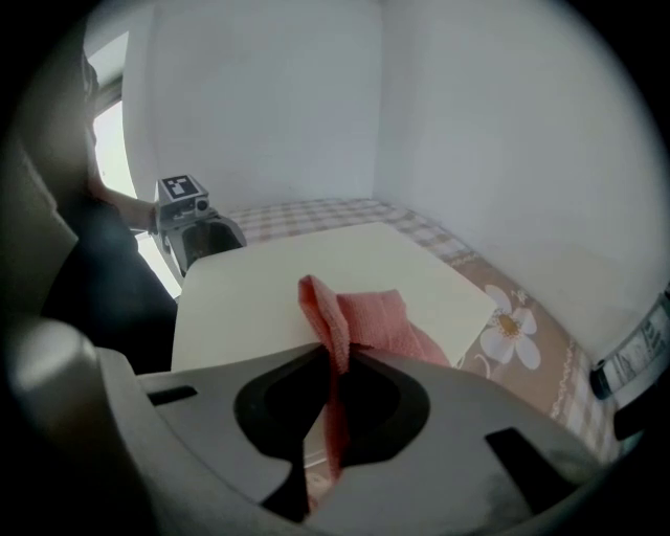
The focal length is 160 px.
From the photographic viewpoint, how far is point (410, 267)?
0.631 ft

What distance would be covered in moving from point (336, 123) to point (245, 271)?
688 millimetres

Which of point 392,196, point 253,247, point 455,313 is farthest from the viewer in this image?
point 392,196

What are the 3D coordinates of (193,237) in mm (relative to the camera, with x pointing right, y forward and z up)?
(-234, 204, 44)

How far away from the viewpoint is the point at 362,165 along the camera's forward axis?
65.5cm

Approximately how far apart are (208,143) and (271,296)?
0.673 m

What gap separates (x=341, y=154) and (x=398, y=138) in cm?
24.2

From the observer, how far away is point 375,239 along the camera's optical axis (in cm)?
25.2

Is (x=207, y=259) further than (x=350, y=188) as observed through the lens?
No

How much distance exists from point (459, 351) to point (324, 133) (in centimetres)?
75.2

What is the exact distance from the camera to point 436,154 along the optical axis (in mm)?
390

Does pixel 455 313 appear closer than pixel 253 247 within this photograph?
Yes

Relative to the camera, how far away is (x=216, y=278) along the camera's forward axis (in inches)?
6.42

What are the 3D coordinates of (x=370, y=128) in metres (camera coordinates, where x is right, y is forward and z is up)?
(0.149, 0.566, 0.604)

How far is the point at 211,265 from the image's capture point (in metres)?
0.181

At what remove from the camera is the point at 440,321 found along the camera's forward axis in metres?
0.128

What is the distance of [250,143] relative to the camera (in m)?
0.463

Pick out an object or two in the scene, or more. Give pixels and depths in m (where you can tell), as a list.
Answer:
- board (263, 288): 0.158 m
- cloth (365, 319)
